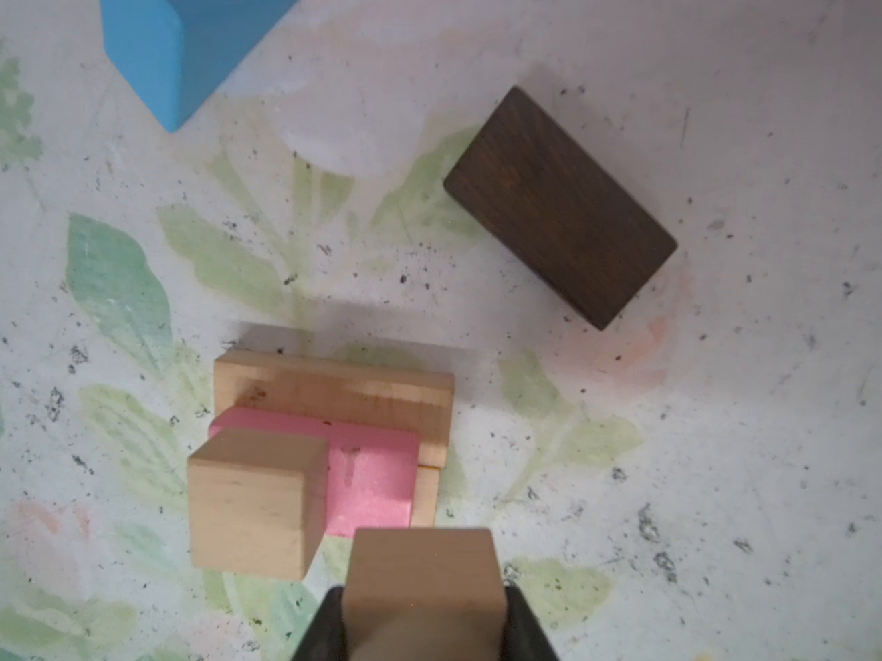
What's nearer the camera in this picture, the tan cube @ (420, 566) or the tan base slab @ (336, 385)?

the tan cube

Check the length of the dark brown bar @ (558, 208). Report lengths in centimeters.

about 5.9 centimeters

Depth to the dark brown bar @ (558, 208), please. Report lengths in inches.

about 4.7 inches

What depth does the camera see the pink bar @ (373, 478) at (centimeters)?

about 12.7 centimeters

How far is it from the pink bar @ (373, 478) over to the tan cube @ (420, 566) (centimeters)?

about 4.3 centimeters

